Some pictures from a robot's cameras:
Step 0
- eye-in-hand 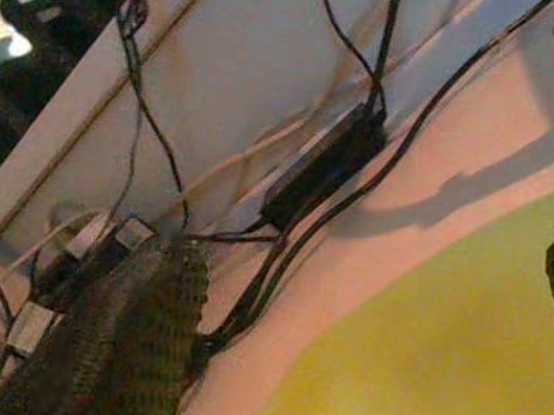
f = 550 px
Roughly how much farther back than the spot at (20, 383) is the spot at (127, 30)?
0.345 m
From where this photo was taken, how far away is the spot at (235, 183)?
0.561 m
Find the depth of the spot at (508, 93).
0.344 m
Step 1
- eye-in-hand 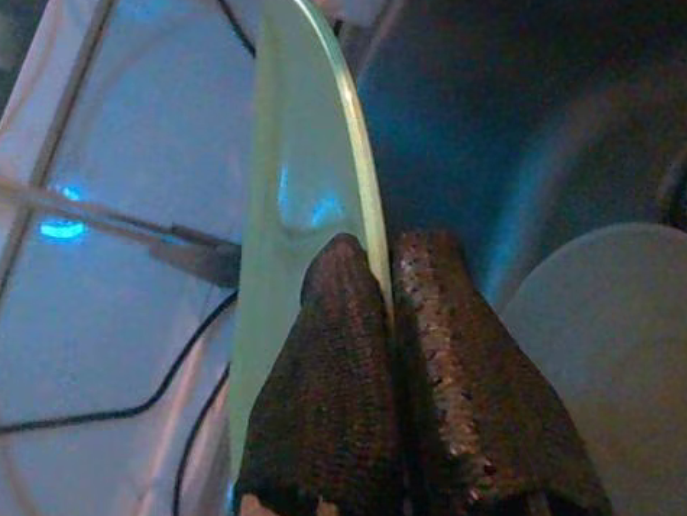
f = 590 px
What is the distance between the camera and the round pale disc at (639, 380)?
0.322 m
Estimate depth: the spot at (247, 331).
0.235 m
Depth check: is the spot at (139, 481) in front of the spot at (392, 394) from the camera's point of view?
No
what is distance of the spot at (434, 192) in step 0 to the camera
0.329 m
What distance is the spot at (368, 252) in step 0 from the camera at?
0.342 m
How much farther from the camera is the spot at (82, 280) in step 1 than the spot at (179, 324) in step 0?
0.393 m
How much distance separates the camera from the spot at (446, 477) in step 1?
0.059 m
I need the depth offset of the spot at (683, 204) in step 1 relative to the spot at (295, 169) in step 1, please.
0.190 m
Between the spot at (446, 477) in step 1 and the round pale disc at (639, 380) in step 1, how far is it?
0.307 m
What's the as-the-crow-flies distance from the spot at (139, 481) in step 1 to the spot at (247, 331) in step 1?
0.342 m
